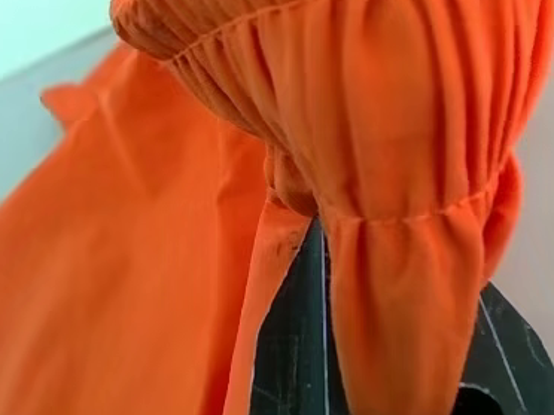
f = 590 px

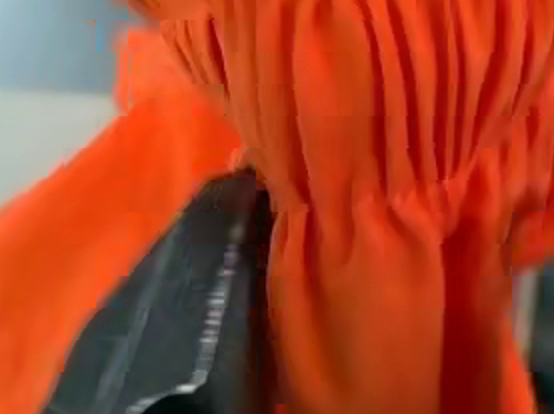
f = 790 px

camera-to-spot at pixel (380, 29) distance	0.07 meters
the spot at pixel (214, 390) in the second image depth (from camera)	0.06 meters
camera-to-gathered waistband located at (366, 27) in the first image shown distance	0.06 meters
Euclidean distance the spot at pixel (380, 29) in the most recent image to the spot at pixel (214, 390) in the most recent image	0.03 meters
